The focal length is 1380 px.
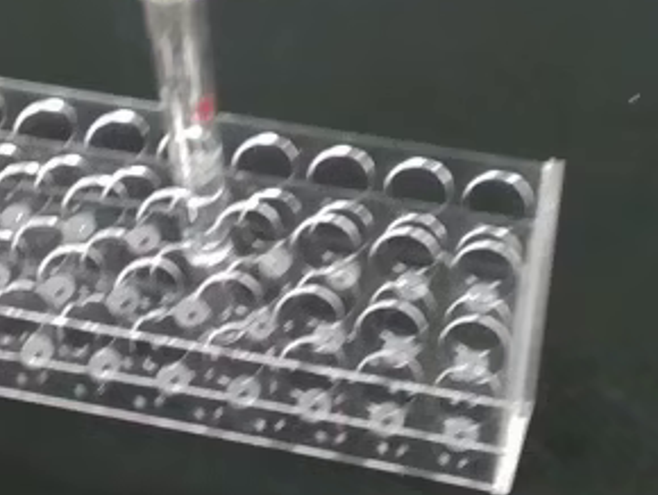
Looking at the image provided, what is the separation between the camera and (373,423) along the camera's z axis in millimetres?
459

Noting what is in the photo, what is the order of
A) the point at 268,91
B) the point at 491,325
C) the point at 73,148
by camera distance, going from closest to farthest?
the point at 491,325, the point at 73,148, the point at 268,91

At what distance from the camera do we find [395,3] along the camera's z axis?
548 millimetres

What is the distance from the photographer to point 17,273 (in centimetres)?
47.4

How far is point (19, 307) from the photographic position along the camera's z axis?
47.3 cm

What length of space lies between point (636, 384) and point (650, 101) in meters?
0.12

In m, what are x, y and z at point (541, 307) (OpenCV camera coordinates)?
(0.061, 0.017, 0.404)

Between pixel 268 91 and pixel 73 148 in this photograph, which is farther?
pixel 268 91

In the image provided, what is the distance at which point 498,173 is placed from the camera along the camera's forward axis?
0.43 metres

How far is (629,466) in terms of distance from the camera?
0.45 metres

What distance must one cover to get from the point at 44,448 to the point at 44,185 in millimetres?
87

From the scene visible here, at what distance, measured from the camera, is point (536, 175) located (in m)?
0.43

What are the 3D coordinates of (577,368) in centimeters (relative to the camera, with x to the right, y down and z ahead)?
(8.2, 4.0, 47.1)

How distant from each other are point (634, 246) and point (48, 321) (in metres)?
0.20

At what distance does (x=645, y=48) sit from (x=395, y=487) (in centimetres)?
20.2

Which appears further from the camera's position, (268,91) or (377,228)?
(268,91)

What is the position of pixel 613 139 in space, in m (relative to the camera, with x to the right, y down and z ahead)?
(0.105, -0.040, 0.516)

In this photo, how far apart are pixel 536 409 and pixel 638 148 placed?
4.41 inches

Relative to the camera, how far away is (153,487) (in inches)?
17.78

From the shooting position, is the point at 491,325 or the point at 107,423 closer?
the point at 491,325

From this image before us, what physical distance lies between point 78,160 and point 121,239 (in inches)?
1.26

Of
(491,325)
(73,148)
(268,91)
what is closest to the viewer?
(491,325)

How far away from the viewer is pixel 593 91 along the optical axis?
0.53 m
